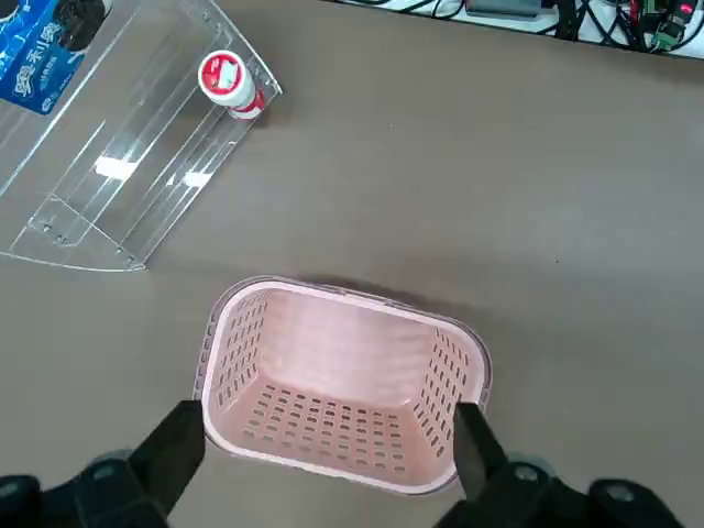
Prompt: Please report the left/right offset of the blue biscuit pack from the gripper. I need it in centimeters. Roughly is fine. Answer in a sentence.
Response: The left/right displacement of the blue biscuit pack relative to the tool tip is 24 centimeters to the left.

Prompt: From what the wrist cam shows, up or down to be dead-on the blue biscuit pack? Answer in a sentence.
Response: For pointing at the blue biscuit pack, the required shift in the wrist image is up.

Prompt: how far forward must the claw go to be level with the blue biscuit pack
I need it in centimeters. Roughly is fine. Answer in a sentence.
Response: Along the tool axis, the blue biscuit pack sits beyond the tool tip by 21 centimeters.

